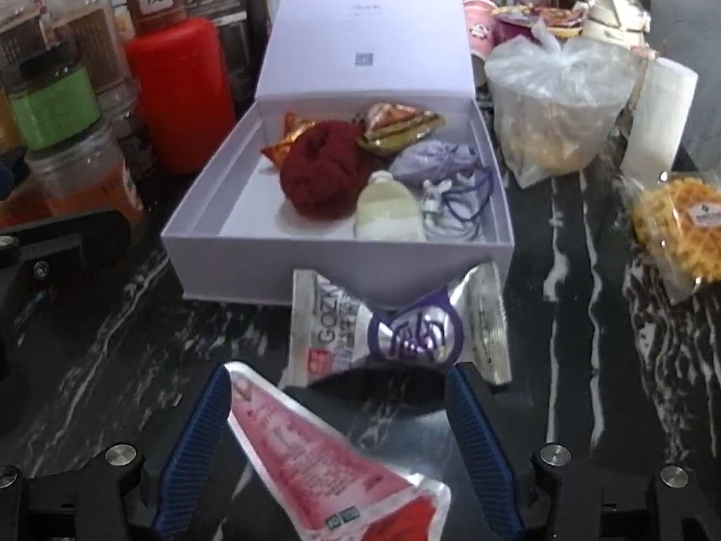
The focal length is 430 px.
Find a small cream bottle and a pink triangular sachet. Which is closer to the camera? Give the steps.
Small cream bottle: at (390, 210), depth ≈ 31.8 cm
Pink triangular sachet: at (341, 483), depth ≈ 18.7 cm
Depths: 18.7 < 31.8
Closer: pink triangular sachet
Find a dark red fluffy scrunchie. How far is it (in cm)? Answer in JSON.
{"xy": [323, 175], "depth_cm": 32.1}
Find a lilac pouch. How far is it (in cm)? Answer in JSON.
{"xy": [432, 161], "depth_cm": 34.3}
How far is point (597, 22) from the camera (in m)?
0.425
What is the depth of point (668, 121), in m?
0.296
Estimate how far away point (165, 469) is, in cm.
7.5
